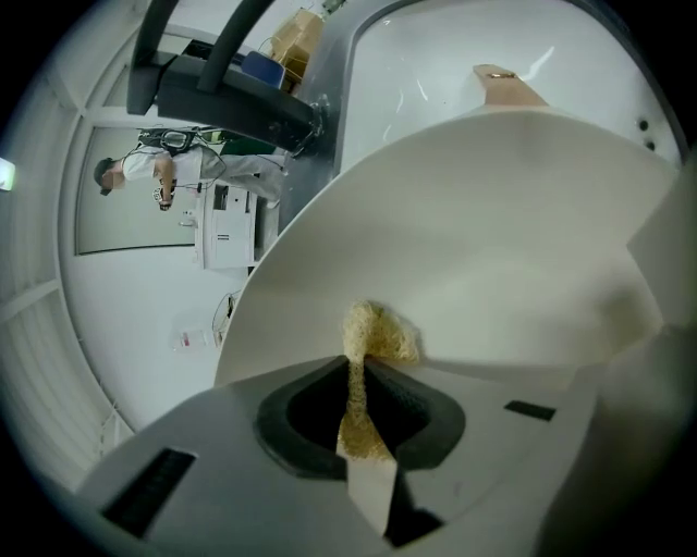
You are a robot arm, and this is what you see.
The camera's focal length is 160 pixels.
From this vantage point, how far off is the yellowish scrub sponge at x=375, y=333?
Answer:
The yellowish scrub sponge at x=375, y=333 has a depth from the camera of 0.117 m.
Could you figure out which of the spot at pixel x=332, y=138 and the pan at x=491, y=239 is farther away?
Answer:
From the camera's viewpoint, the farther of the spot at pixel x=332, y=138 and the pan at x=491, y=239 is the spot at pixel x=332, y=138.
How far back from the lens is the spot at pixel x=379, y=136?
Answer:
In camera coordinates, the spot at pixel x=379, y=136 has a depth of 0.128 m.
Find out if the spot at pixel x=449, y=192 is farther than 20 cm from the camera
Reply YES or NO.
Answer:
NO.
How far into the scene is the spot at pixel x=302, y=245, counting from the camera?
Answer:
The spot at pixel x=302, y=245 is at a depth of 0.109 m.
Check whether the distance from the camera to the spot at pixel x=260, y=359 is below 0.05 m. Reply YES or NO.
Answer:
NO.
